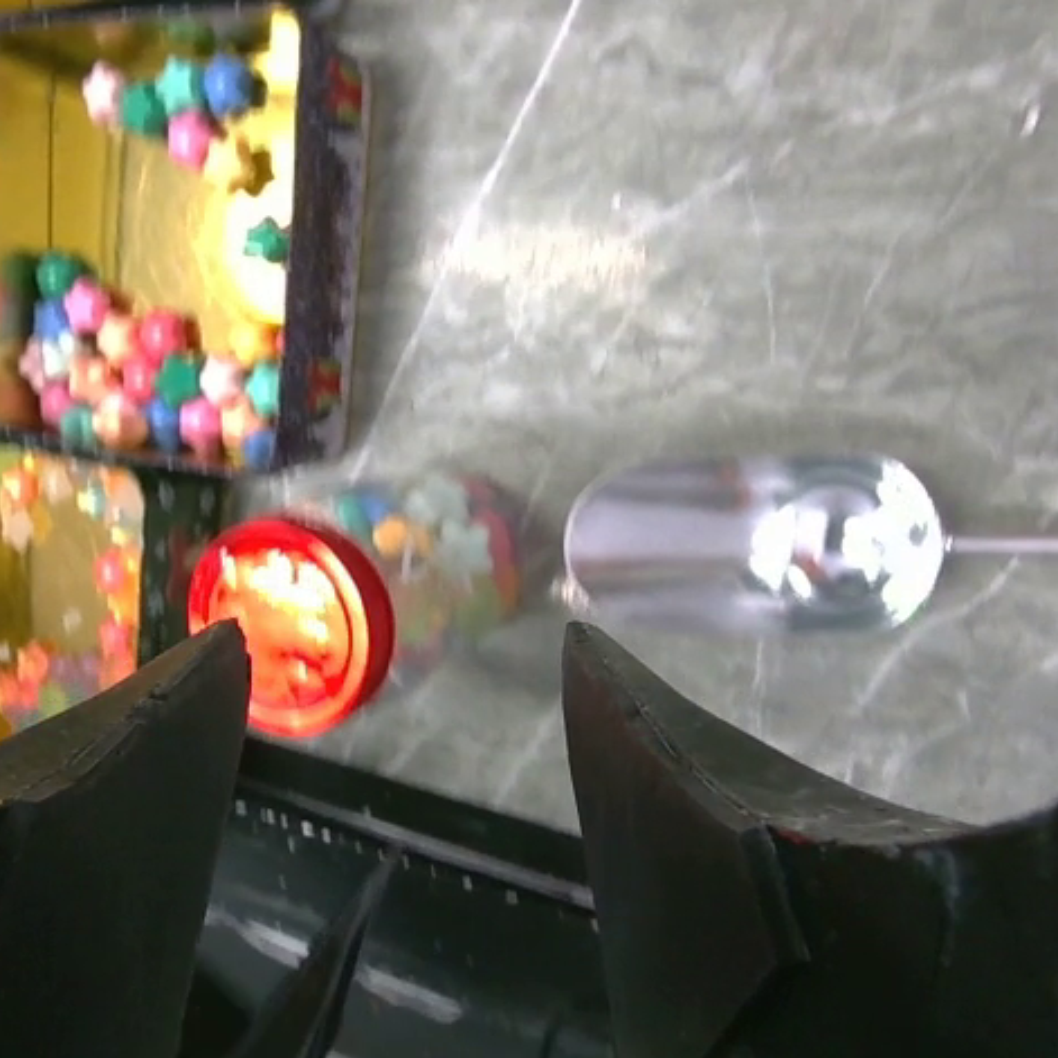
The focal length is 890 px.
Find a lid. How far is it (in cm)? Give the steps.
Location: (304, 589)
Endpoints: (237, 526), (353, 708)
Apparent size = sqrt((353 - 237)**2 + (708 - 526)**2) = 216 px
True size ~ 6.2 cm
Depth = focal length * true size / apparent size = 890 * 6.2 / 216 = 25.5 cm
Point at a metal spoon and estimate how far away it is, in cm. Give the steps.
Location: (753, 544)
Endpoints: (847, 459), (850, 627)
Apparent size = sqrt((850 - 847)**2 + (627 - 459)**2) = 168 px
True size ~ 5.6 cm
Depth = focal length * true size / apparent size = 890 * 5.6 / 168 = 29.7 cm
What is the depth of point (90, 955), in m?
0.083
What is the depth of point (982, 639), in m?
0.297
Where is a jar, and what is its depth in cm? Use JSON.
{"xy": [358, 585], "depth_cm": 24.6}
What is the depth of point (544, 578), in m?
0.357
